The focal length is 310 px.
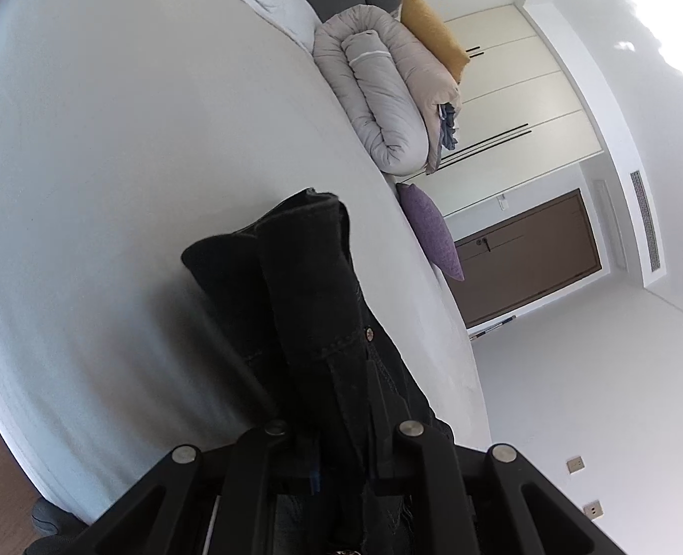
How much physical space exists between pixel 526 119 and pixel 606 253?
180.2 cm

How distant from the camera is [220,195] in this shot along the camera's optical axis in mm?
180

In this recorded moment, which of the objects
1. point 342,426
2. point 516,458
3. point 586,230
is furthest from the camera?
point 586,230

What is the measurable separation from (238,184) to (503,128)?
9.673 feet

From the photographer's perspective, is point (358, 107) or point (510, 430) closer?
point (358, 107)

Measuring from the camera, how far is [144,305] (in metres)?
0.104

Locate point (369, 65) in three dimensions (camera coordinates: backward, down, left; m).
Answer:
(-0.901, -0.756, -0.096)

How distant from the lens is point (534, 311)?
2.946 metres

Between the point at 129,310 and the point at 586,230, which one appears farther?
the point at 586,230

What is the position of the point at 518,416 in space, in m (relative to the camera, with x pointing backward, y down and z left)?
(-1.858, 1.025, -1.330)

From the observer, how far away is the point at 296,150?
34.3 cm

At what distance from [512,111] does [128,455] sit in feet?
10.450

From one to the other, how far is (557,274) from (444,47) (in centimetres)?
292.3

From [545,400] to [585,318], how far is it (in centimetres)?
113.6

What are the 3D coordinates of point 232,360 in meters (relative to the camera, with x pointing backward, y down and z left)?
(-0.136, 0.039, 0.052)

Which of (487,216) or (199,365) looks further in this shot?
(487,216)

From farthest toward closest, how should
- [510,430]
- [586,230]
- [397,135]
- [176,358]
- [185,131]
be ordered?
[586,230] → [510,430] → [397,135] → [185,131] → [176,358]

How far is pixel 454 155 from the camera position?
8.260 feet

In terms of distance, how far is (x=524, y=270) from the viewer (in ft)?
9.524

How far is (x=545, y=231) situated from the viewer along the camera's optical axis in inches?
108.39

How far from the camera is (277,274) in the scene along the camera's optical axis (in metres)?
0.075

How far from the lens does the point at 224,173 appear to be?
0.629 feet

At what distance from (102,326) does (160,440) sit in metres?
0.046
